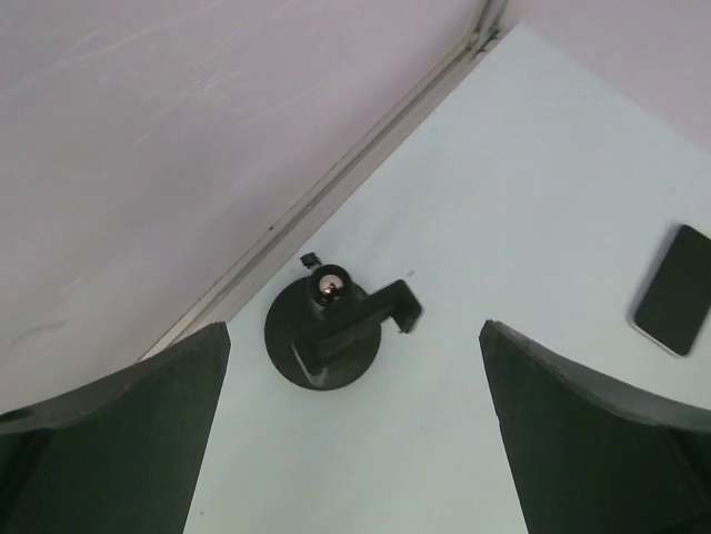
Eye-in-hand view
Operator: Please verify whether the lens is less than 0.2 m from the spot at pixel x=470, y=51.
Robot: no
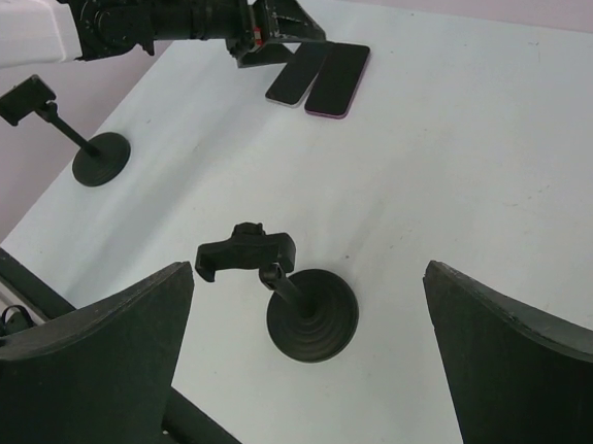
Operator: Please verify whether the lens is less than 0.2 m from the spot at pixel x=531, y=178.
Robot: no
